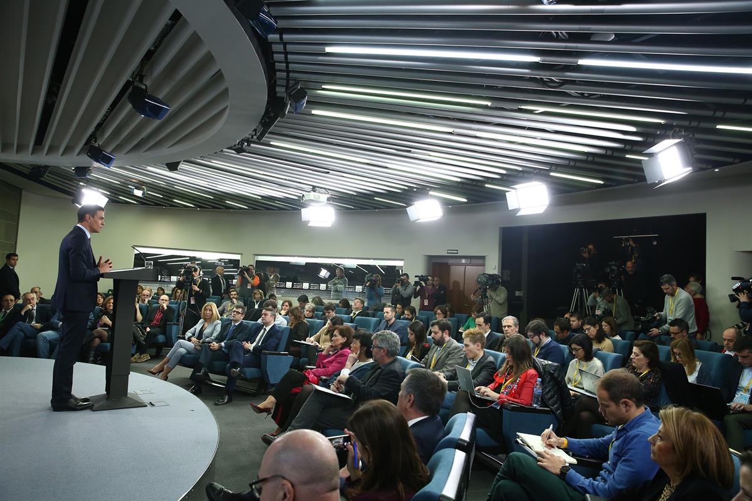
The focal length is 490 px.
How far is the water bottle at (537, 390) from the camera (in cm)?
356.6
